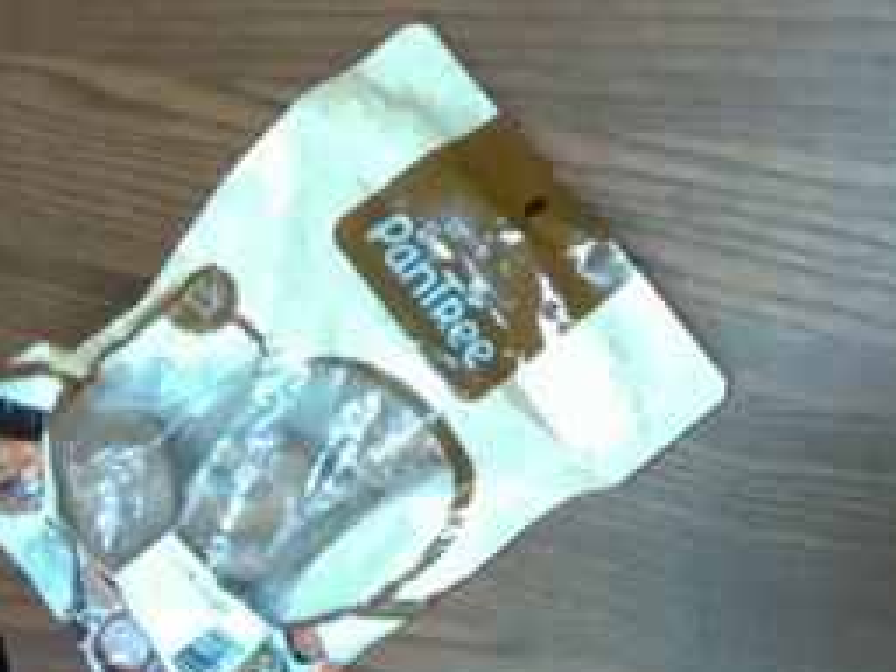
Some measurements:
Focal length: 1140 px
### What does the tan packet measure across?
14.2 cm

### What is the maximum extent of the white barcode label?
4.7 cm

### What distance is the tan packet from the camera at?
34.5 cm

